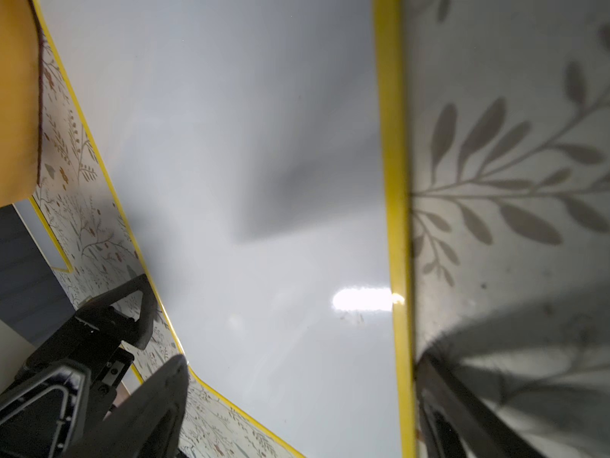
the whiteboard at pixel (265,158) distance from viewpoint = 100 millimeters
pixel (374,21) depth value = 63 millimeters
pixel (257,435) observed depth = 224 millimeters
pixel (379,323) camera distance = 99 millimeters
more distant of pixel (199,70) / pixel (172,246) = pixel (172,246)
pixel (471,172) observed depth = 64 millimeters
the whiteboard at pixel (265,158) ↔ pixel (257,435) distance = 230 millimeters
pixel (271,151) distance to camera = 97 millimeters
